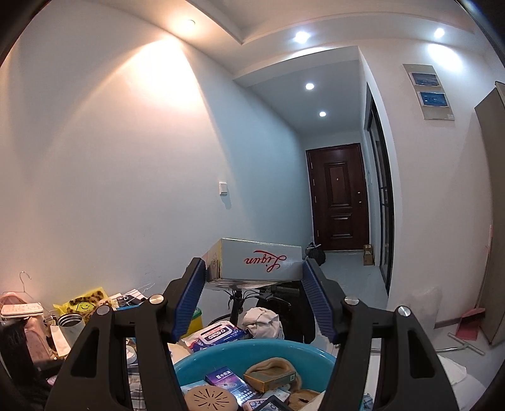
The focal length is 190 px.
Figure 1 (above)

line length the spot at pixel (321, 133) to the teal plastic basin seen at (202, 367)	4.151 meters
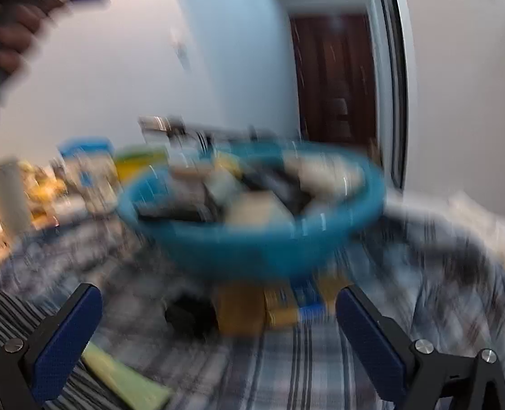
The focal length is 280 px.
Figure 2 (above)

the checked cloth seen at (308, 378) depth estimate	0.180 meters
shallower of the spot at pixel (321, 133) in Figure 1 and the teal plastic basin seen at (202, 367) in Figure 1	the teal plastic basin seen at (202, 367) in Figure 1
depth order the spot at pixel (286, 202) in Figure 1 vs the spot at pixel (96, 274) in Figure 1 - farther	the spot at pixel (286, 202) in Figure 1
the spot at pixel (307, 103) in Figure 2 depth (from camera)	3.927 meters
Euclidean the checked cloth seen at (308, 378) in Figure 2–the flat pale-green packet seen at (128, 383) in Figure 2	0.137 meters
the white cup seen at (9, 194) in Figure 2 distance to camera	0.340 meters
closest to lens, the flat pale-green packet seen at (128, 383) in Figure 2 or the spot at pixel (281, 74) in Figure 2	the flat pale-green packet seen at (128, 383) in Figure 2
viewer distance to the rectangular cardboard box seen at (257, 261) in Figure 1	0.100 meters
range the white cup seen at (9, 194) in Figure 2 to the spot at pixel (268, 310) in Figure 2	0.456 meters
